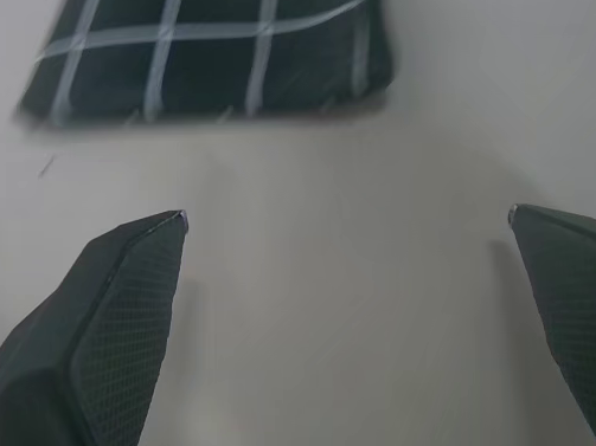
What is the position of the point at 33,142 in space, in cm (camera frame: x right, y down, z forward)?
(-9.5, -2.9, 16.8)

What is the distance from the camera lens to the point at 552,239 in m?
0.083

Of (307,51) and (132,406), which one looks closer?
(132,406)

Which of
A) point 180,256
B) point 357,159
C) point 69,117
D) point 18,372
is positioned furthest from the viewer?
point 69,117

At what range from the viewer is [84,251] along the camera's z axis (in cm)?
7.4

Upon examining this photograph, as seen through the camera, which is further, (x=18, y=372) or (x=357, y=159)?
(x=357, y=159)

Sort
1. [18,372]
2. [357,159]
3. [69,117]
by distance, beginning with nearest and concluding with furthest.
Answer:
[18,372], [357,159], [69,117]

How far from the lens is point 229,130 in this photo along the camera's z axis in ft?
0.473

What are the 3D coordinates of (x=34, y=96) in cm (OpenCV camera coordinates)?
(-9.8, -4.7, 17.2)

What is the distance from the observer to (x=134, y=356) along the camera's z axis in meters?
0.074

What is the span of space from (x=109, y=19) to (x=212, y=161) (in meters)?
0.074

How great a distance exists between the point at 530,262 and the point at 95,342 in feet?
0.259

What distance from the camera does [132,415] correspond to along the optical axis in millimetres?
72

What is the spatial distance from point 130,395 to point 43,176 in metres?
0.116

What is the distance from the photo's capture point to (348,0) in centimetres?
14.1

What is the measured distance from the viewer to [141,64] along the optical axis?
15.6 centimetres

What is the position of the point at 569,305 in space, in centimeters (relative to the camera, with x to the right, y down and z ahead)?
(4.7, 1.4, 7.9)

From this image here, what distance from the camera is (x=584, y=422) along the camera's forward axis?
8.8 cm

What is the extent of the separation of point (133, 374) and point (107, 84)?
0.118m

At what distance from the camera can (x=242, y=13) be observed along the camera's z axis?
0.150 metres

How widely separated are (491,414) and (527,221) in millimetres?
39

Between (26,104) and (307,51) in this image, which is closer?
(307,51)

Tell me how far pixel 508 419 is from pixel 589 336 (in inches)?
1.07
